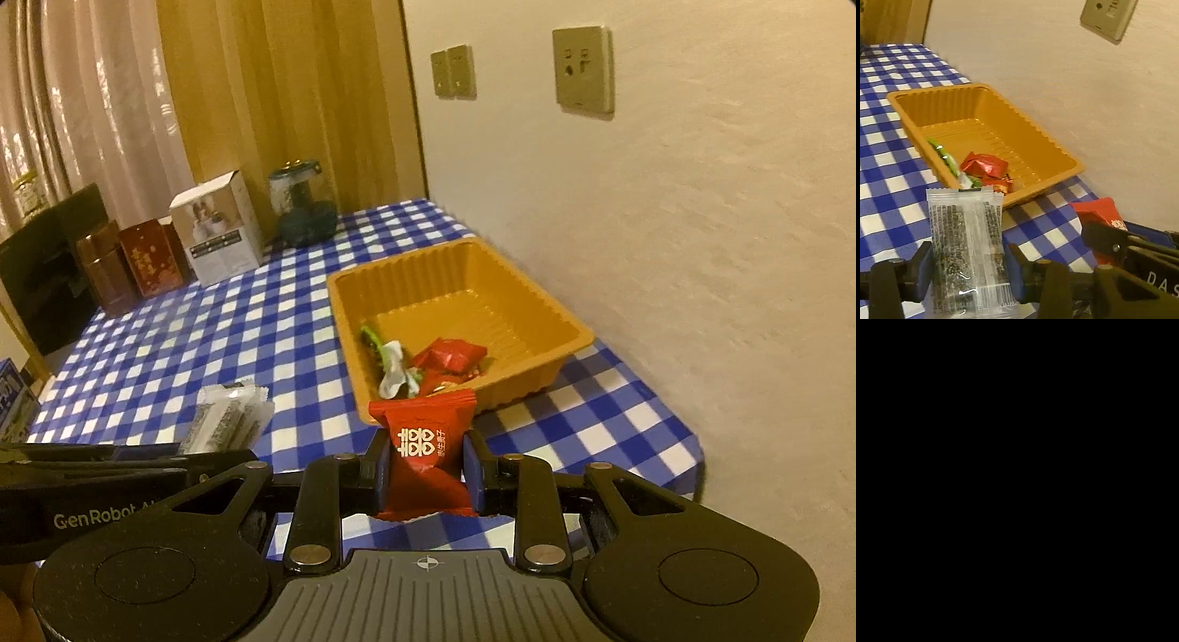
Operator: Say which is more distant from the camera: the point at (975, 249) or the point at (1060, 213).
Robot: the point at (1060, 213)
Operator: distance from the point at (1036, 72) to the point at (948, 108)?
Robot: 18.4 centimeters
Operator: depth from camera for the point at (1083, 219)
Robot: 20.1 centimeters
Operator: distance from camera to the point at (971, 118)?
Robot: 54.9 centimeters
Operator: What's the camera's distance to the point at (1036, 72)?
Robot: 53.8 centimeters
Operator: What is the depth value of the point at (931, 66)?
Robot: 69.0 centimeters
